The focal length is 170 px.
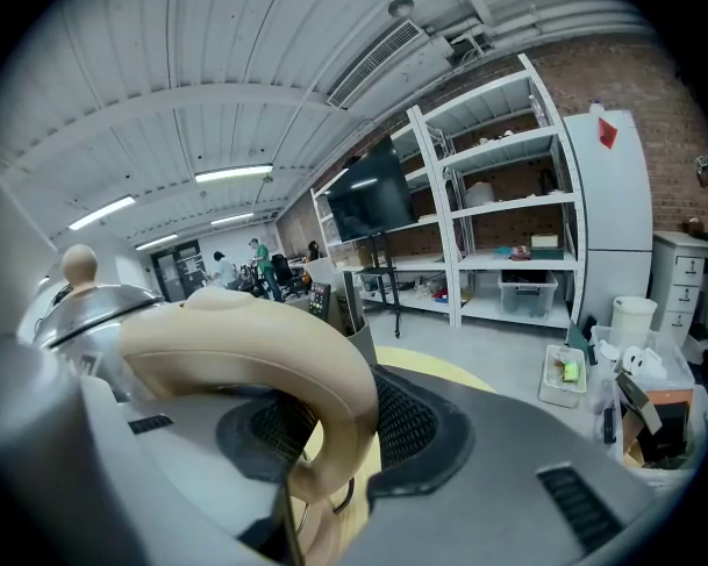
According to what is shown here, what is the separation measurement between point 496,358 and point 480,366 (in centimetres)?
15.2

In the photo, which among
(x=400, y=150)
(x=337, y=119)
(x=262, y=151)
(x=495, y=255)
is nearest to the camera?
(x=495, y=255)

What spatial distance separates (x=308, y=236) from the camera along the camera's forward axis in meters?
4.583

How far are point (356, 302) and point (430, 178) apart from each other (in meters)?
1.438

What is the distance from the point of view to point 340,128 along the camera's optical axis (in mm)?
2321

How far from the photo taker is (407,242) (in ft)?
7.776

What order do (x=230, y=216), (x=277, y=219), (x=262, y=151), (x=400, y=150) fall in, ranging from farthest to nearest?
1. (x=277, y=219)
2. (x=230, y=216)
3. (x=262, y=151)
4. (x=400, y=150)

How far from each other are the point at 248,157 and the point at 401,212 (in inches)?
112.40

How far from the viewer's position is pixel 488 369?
0.966 metres

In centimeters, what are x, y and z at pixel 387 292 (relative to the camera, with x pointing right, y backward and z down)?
(45.7, -235.9, 12.6)

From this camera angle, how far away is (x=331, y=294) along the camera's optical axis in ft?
1.144

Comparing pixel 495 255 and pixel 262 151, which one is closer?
pixel 495 255

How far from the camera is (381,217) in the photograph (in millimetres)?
1518

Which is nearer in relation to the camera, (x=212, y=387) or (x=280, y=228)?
(x=212, y=387)

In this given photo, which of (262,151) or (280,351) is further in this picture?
(262,151)

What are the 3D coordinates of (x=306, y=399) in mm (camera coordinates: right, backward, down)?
(-22, -73, 55)

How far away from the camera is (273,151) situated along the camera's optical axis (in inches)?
95.36

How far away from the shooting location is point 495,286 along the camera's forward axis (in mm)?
1618

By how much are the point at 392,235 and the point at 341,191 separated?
1041 mm

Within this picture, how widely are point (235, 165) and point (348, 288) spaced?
3.571 metres

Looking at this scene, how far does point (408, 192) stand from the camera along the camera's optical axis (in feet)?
3.858

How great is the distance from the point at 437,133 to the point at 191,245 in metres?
6.810

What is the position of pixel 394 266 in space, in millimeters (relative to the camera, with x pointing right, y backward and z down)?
(438, -1861, -174)
